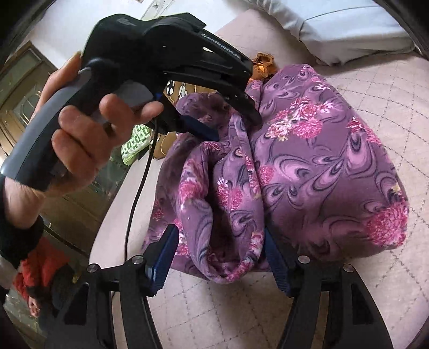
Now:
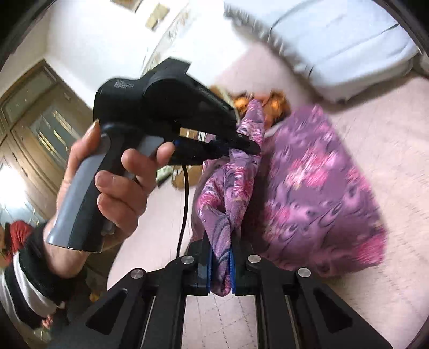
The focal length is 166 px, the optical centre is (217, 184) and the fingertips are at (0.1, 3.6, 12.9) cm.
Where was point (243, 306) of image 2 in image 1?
[213, 294]
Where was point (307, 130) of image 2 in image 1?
[295, 84]
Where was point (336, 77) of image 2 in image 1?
[329, 34]
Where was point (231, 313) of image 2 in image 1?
[199, 302]
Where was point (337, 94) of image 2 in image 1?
[330, 53]
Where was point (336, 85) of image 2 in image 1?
[330, 41]
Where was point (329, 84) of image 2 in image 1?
[323, 39]
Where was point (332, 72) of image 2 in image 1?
[325, 27]
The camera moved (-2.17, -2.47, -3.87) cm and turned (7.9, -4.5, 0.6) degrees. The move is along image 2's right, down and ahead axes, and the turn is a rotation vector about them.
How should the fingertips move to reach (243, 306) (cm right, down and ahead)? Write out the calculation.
Same point in image 1: (213, 294)
Lens distortion: too large to triangulate
Depth by eye ≈ 14.3 cm
Right of the camera ≈ 2.8 cm
Down from the camera ≈ 13.4 cm
Offset = (right, down, depth) - fingertips = (2.8, 13.4, 14.3) - (0.1, 3.6, 12.9) = (2.7, 9.8, 1.4) cm
If I closed now, would that point be between the fingertips? no
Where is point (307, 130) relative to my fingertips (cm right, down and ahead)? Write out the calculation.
Same point in image 1: (295, 84)
Lens distortion: too large to triangulate
Depth by eye ≈ 21.3 cm
Right of the camera ≈ 13.4 cm
Down from the camera ≈ -8.1 cm
Offset = (right, down, depth) - fingertips = (13.4, -8.1, 21.3) - (0.1, 3.6, 12.9) = (13.3, -11.7, 8.4) cm
If I closed now, would that point be between the fingertips? no
